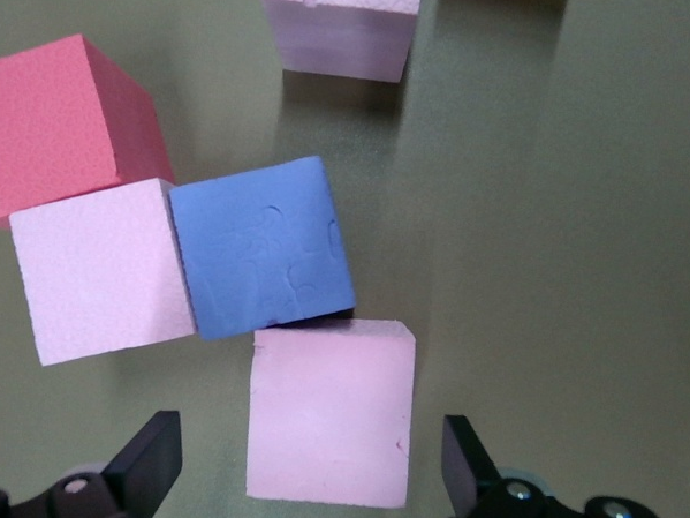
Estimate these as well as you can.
Camera-to-spot at pixel column 396, row 240 range? A rough figure will do.
approximately 0.22 meters
Need to know the nearer one: the spot at pixel column 113, row 430 or the pale pink foam cube at column 332, row 412.
the pale pink foam cube at column 332, row 412
If you measured straight from the red cube at column 55, row 126 to the purple-blue cube at column 263, row 263 with a ruler, what would you get? A rough figure will do.
approximately 0.10 meters
What's the distance to the purple-blue cube at column 263, row 263 from the camera position? A rough figure will do.
approximately 0.17 meters
How far is the red cube at column 55, row 126 from where the picture was taken? A rough figure will do.
approximately 0.17 meters
Find the depth of the spot at pixel column 199, row 443. A rough figure will do.
approximately 0.23 meters
Range to the spot at pixel column 213, row 452? A rough figure will do.
approximately 0.22 meters
